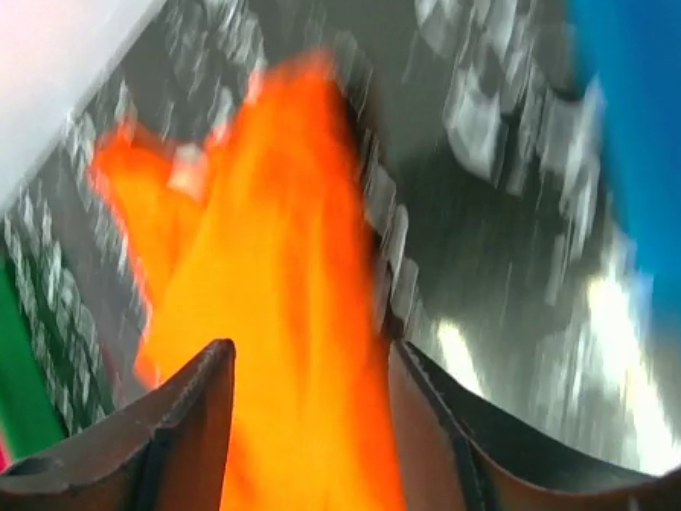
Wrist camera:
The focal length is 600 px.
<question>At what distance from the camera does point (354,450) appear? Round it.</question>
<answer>27 cm.</answer>
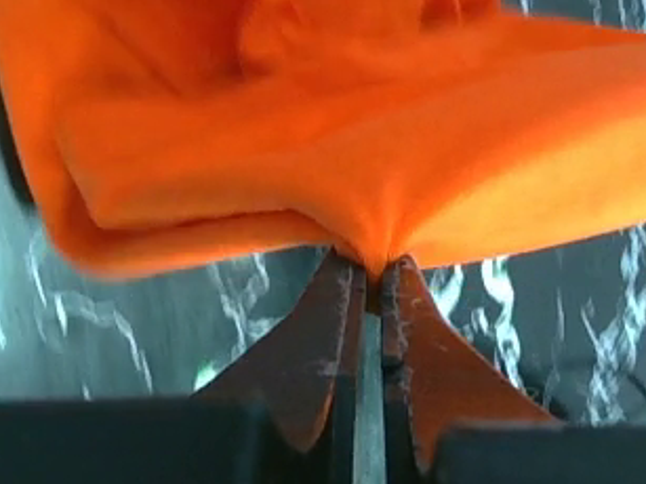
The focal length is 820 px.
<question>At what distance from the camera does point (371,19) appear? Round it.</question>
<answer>29 cm.</answer>
